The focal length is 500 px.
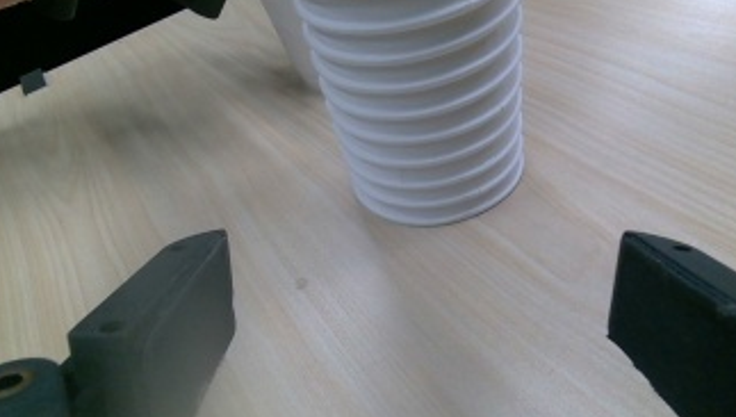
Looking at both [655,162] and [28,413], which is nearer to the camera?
[28,413]

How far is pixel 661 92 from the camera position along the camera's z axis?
0.845ft

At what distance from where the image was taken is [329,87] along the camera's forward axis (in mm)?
203

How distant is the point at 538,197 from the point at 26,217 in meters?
0.299

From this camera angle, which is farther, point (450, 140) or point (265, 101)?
point (265, 101)

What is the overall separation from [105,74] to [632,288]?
0.468m

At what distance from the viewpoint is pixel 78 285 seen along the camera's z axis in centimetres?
25.0

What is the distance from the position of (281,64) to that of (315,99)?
6.7 cm

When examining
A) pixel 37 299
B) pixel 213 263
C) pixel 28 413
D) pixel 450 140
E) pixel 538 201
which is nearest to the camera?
pixel 28 413

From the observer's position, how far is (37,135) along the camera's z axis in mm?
383

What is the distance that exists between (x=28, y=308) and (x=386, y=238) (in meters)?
0.183

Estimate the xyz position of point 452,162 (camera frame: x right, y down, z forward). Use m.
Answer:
(0.035, -0.019, 0.203)

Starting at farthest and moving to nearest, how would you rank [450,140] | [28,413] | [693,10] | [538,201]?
[693,10] > [538,201] > [450,140] > [28,413]

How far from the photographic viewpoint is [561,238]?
205mm

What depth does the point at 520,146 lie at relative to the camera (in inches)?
9.07

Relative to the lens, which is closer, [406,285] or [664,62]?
[406,285]

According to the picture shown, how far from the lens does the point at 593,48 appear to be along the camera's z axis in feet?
0.986

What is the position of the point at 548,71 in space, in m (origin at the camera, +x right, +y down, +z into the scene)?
(0.107, -0.081, 0.294)

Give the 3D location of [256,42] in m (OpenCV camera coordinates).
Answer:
(-0.093, -0.138, 0.418)

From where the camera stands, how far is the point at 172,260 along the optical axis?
0.279 ft

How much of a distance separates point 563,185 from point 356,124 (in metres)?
0.100

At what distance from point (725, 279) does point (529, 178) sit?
0.533ft

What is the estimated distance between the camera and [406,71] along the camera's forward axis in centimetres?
17.5
